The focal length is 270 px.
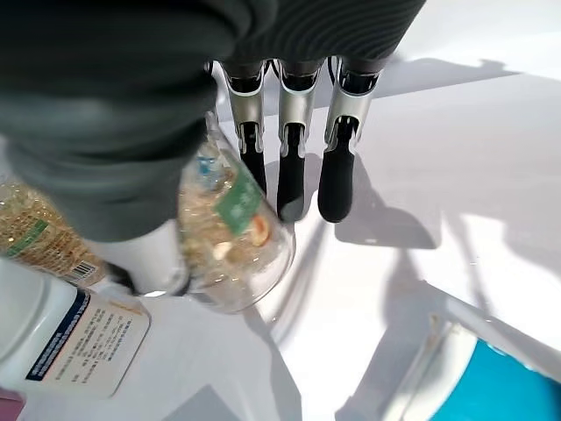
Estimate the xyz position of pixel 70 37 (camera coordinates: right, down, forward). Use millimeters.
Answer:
(-29, -24, 37)

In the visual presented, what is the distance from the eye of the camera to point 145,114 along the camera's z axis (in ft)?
0.154

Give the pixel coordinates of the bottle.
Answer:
(232, 227)

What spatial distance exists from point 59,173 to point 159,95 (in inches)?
0.87

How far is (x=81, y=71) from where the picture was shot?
0.131 feet

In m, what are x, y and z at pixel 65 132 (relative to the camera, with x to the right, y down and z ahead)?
(-0.033, -0.012, 0.043)

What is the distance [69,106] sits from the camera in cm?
4.1

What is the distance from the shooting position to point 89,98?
0.136ft

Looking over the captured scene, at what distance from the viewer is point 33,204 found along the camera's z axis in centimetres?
14.8

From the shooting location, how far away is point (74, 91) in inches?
1.59

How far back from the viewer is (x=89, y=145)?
45mm

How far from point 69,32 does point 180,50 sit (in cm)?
1.5

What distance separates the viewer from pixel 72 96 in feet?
0.133
